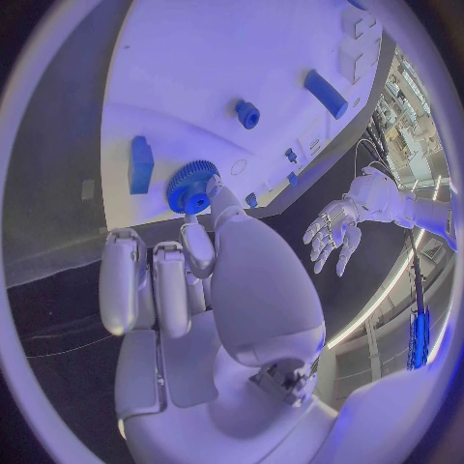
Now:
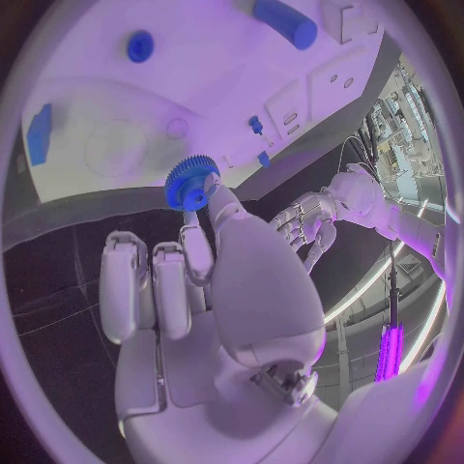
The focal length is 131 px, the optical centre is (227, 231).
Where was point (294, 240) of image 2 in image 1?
[325, 246]
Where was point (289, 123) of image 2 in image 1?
[313, 147]
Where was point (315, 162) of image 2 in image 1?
[332, 169]
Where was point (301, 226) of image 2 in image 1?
[329, 233]
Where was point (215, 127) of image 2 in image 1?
[262, 161]
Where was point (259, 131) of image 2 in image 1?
[294, 160]
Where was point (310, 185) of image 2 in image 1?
[330, 191]
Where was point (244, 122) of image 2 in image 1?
[281, 154]
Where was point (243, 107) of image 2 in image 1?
[283, 144]
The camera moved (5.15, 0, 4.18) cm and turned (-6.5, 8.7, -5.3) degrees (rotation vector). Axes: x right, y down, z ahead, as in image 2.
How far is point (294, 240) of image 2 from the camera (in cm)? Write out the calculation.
In image 1: (325, 246)
Lens distortion: too large to triangulate
Estimated depth ≈ 27.0 cm
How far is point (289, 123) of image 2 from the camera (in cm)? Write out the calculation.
In image 1: (313, 147)
Lens distortion: too large to triangulate
Estimated depth ≈ 18.3 cm
